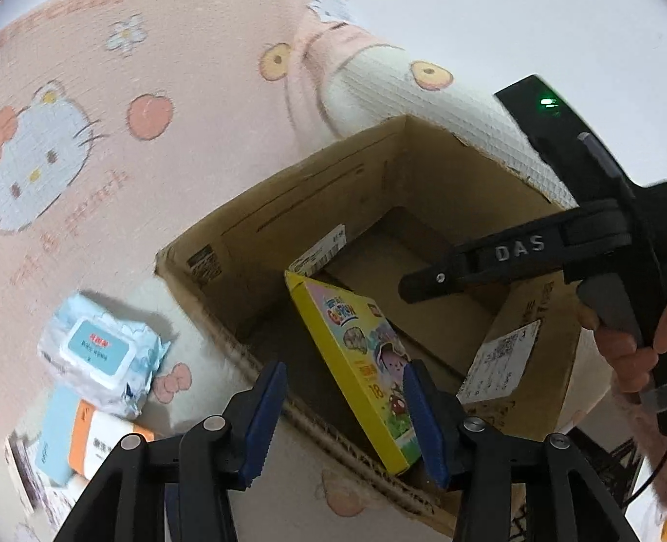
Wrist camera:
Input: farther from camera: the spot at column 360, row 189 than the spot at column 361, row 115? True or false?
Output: false
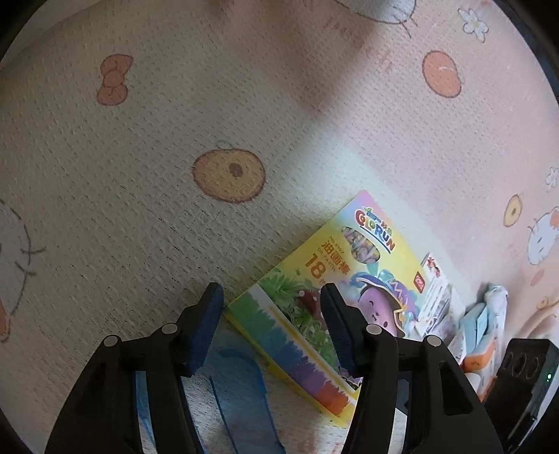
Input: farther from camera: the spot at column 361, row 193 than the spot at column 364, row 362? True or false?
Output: true
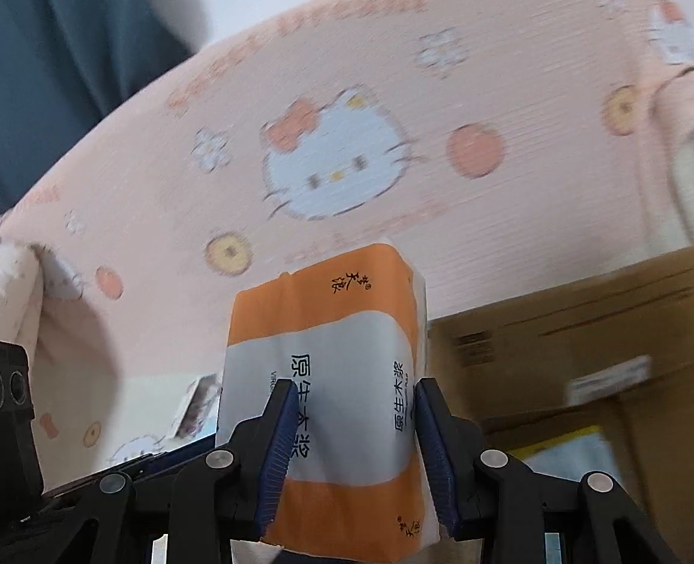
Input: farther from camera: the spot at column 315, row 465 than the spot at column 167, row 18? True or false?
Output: false
